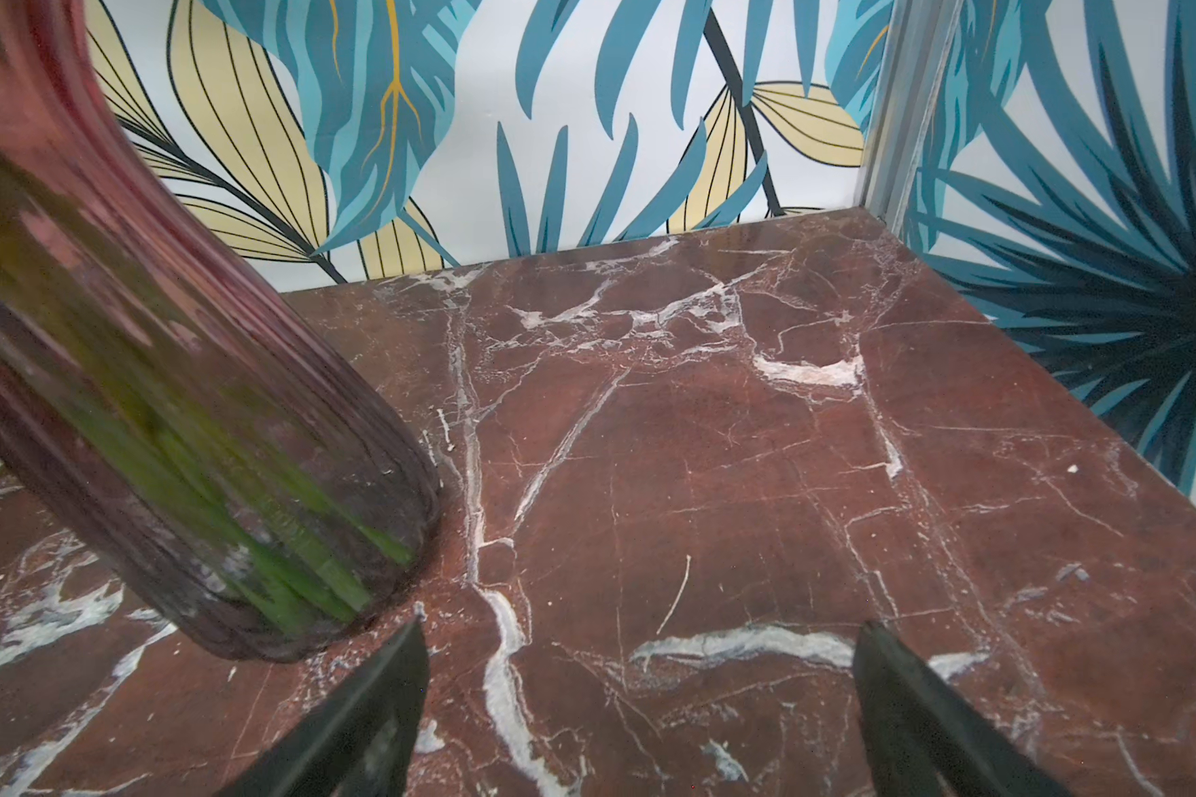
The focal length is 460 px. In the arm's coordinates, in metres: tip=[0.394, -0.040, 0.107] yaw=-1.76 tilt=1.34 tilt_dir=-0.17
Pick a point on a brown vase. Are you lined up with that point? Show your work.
Brown vase: pixel (197, 435)
Spot straight below the gripper: (662, 769)
Gap right in the picture ≈ -0.126 m
Gap up in the picture ≈ 0.049 m
Picture right, in the arm's axes = (cos(yaw), sin(yaw)) = (cos(-1.76), sin(-1.76)) = (-0.188, -0.982)
Picture up, in the arm's axes = (-sin(yaw), cos(yaw)) = (0.982, -0.188)
Move = gap right × picture right + gap up × picture up = -0.126 × (-0.188, -0.982) + 0.049 × (0.982, -0.188) = (0.072, 0.115) m
New position = tip + move = (0.394, -0.040) + (0.072, 0.115) = (0.466, 0.075) m
Distance to move = √(0.072² + 0.115²) = 0.136 m
Lined up (within 0.02 m)? 0.136 ≥ 0.02, so no
